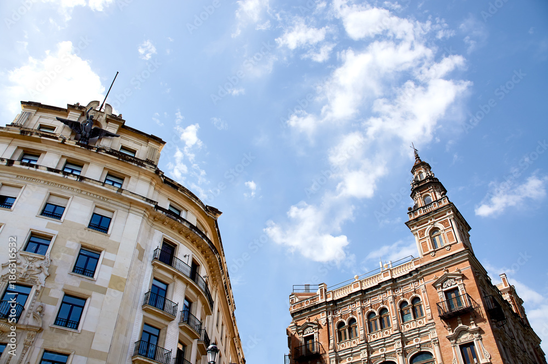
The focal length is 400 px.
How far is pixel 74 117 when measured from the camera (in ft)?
113

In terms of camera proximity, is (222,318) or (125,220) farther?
(222,318)

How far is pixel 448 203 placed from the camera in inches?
1479

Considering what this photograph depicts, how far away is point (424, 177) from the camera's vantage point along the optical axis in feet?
141

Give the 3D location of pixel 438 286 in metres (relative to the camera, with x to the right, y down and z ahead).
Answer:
(13.83, 8.82, 33.34)

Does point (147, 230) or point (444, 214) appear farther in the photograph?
point (444, 214)

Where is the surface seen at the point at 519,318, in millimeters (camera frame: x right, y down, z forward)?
(24983, 13843, 40344)

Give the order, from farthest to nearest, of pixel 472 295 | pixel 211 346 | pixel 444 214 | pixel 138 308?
1. pixel 444 214
2. pixel 472 295
3. pixel 138 308
4. pixel 211 346

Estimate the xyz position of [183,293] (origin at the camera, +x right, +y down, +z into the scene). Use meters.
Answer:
(-6.69, 8.19, 29.30)

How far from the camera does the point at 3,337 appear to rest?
68.3ft

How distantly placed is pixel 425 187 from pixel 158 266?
2794 cm

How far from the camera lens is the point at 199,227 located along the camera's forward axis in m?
35.7

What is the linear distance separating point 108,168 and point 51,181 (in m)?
4.22

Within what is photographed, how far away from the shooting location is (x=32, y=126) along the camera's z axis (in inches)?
1292

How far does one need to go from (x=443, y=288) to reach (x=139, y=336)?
78.7 feet

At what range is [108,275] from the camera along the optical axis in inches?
1016

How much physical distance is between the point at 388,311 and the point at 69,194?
27.8m

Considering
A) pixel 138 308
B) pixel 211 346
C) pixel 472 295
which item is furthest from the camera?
pixel 472 295

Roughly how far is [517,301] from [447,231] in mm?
17791

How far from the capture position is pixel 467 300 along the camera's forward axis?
3108cm

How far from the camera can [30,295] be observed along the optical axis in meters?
22.8

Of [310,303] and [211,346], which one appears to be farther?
[310,303]

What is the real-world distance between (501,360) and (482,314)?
3.45 m
